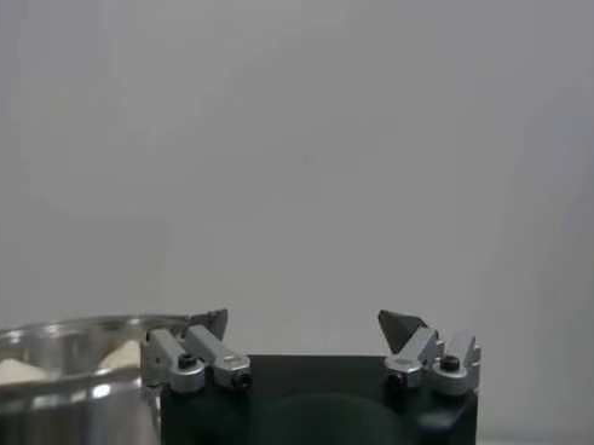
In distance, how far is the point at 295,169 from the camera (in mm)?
680

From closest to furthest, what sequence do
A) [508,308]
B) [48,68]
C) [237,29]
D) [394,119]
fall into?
[508,308]
[394,119]
[237,29]
[48,68]

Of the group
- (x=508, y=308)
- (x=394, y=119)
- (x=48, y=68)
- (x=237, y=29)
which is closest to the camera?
(x=508, y=308)

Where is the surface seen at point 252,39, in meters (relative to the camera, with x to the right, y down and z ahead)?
(-0.080, -0.323, 0.708)

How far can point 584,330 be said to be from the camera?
0.572 meters

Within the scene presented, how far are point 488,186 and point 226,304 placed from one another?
462mm

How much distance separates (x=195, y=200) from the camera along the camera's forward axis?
71.4 cm

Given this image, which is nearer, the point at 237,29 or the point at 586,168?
the point at 586,168

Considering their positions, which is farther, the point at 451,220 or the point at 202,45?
the point at 202,45

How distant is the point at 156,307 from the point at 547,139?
0.696m

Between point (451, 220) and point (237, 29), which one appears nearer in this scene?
point (451, 220)

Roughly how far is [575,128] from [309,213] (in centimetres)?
41.7

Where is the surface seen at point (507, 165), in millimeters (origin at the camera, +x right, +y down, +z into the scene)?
(320, -87, 617)

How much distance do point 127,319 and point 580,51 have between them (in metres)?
0.753

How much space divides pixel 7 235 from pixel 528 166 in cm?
96.1

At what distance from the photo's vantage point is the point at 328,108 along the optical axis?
0.675 meters

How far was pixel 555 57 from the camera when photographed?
613 mm

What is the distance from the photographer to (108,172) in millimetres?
755

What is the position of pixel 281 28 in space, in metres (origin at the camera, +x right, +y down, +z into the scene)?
(-0.028, -0.337, 0.698)

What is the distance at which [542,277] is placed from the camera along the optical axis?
58.7cm

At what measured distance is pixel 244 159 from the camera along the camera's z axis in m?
0.700

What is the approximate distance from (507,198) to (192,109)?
1.784ft

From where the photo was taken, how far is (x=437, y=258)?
0.623 meters
